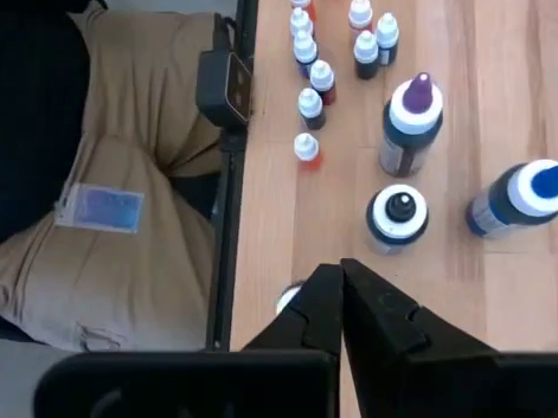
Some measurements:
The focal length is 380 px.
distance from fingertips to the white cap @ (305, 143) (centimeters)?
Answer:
Something like 17.0 cm.
